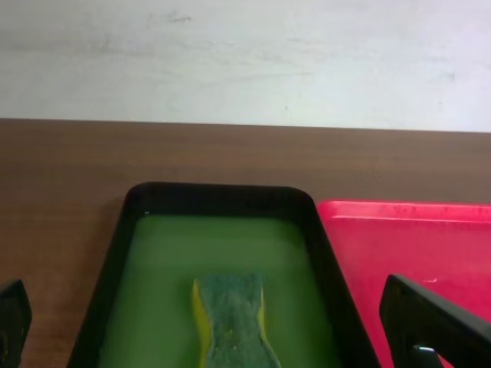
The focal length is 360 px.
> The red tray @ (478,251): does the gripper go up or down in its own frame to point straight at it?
down
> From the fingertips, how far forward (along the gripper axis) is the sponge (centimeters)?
12.9
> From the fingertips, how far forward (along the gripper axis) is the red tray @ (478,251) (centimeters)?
21.9
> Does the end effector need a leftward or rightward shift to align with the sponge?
right
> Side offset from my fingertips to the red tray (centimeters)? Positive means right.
27.6
